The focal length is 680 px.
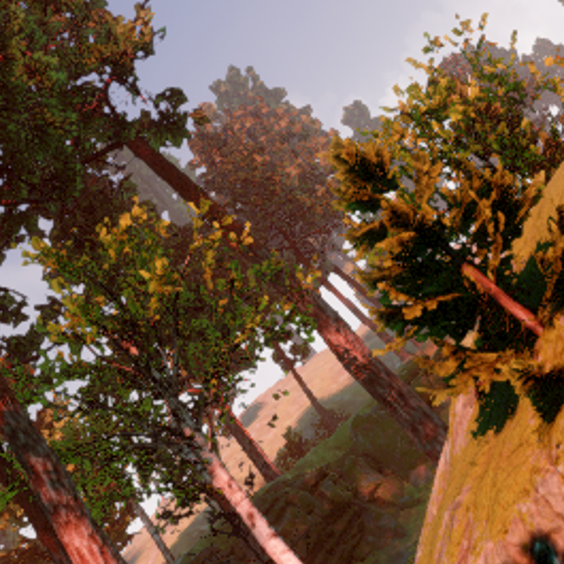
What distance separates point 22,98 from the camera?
24965 mm

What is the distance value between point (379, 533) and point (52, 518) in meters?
24.2

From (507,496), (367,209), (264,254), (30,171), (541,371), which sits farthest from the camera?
(264,254)

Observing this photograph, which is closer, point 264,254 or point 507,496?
point 507,496

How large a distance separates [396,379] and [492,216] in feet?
77.3

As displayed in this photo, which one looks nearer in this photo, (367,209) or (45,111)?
(367,209)

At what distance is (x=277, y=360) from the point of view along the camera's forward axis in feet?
204

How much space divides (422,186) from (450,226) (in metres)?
0.94

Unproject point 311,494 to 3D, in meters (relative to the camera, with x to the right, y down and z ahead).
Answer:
(1.54, 10.76, 39.55)

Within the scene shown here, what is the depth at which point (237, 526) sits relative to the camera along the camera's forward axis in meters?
28.0

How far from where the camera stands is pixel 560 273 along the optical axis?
27.6ft

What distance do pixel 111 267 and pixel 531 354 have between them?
1267 inches

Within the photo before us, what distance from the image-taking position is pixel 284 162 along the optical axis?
2423 inches

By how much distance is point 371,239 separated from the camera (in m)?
9.61

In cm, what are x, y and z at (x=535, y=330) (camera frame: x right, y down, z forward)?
(314, 50, 882)

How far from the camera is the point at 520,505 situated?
7419mm

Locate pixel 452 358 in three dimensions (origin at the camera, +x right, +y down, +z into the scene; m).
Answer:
(2.06, 0.82, 8.69)

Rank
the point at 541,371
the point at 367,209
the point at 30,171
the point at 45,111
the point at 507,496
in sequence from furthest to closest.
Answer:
the point at 30,171
the point at 45,111
the point at 367,209
the point at 507,496
the point at 541,371

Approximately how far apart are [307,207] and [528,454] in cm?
5459

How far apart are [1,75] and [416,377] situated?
31123 mm

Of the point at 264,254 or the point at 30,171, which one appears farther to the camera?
the point at 264,254

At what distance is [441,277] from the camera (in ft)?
30.9

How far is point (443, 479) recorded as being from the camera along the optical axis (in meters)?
12.0
